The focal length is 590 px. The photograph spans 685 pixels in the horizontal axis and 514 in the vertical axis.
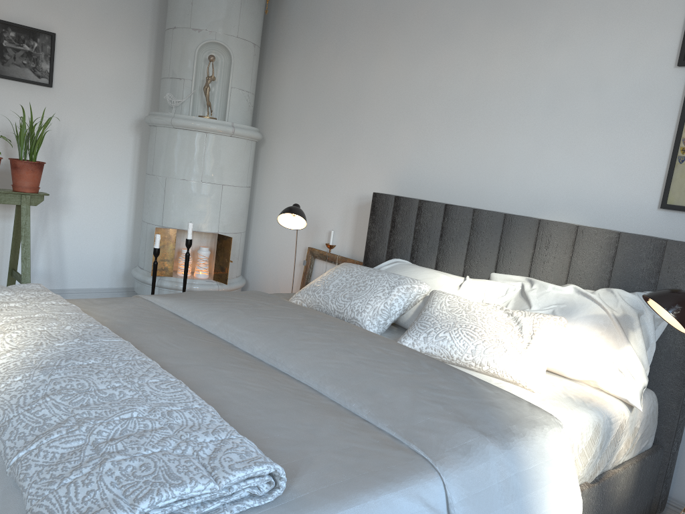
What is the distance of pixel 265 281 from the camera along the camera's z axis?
424 centimetres

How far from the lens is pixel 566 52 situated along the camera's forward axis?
2565 mm

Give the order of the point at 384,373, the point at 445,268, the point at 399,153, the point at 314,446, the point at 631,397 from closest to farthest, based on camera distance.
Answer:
the point at 314,446, the point at 384,373, the point at 631,397, the point at 445,268, the point at 399,153

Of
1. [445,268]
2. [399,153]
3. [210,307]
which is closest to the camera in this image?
[210,307]

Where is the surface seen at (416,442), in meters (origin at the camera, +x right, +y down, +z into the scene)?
(0.17, 0.39, 1.33)

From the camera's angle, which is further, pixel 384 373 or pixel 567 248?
pixel 567 248

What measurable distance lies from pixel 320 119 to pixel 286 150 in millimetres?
386

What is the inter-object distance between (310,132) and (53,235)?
6.07 feet

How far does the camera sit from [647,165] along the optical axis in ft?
7.61

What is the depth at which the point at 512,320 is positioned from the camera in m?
2.06

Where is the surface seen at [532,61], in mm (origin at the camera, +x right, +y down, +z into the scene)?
(859, -936, 2688)

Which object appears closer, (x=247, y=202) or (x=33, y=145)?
(x=33, y=145)

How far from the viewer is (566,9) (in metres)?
2.57

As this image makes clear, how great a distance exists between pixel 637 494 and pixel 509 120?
1.66m

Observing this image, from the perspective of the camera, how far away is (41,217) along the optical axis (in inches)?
153

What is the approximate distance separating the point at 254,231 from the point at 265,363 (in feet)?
8.81

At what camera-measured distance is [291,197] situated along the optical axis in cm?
401

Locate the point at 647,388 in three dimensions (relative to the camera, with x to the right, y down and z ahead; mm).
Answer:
(1086, 429, 2110)

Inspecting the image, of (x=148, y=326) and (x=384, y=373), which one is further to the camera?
(x=148, y=326)

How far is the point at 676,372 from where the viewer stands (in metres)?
2.09

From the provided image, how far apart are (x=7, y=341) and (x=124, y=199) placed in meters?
2.93

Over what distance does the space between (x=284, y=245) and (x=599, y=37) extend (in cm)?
232

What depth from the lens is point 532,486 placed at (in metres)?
1.40
